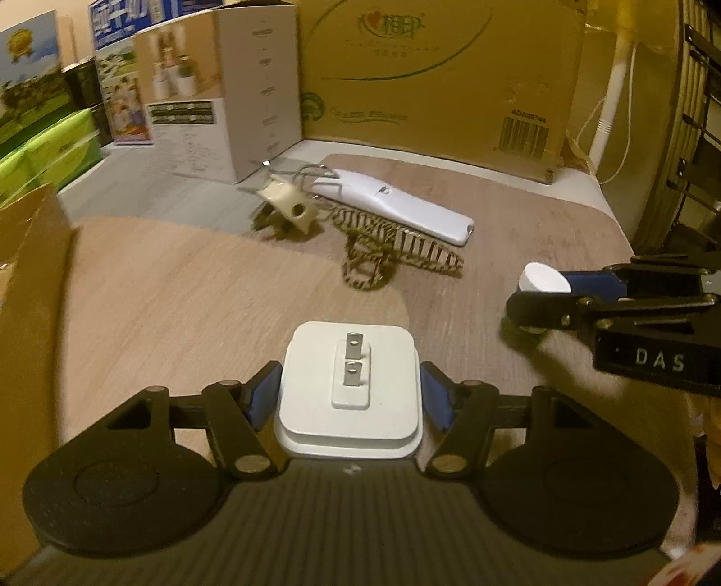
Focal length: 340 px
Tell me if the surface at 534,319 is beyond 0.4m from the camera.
No.
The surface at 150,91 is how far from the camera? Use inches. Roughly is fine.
11in.
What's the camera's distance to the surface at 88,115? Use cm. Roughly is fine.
35cm, roughly.
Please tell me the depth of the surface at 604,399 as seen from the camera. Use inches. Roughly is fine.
The depth is 6in.
